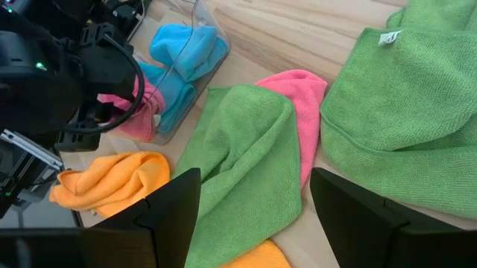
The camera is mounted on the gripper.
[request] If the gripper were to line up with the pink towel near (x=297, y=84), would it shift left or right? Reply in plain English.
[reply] The pink towel near (x=297, y=84) lies to the gripper's right.
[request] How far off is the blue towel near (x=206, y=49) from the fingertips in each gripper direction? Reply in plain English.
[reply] The end effector reaches the blue towel near (x=206, y=49) with its fingertips after moving 0.059 meters to the left, 0.049 meters up and 0.312 meters forward.
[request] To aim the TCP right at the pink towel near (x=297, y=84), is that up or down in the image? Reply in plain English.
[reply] Judging by the wrist camera, the tool tip reaches alignment with the pink towel near (x=297, y=84) by moving up.
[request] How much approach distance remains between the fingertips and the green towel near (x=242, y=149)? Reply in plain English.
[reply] The fingertips would come level with the green towel near (x=242, y=149) after a forward move of 0.189 meters.
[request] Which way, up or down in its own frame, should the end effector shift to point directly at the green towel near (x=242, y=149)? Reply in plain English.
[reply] To aim directly at the green towel near (x=242, y=149), the end effector must shift, in its own frame, down.
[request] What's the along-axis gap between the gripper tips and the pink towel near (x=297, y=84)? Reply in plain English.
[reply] The approach-axis offset between the TCP and the pink towel near (x=297, y=84) is 0.205 meters.
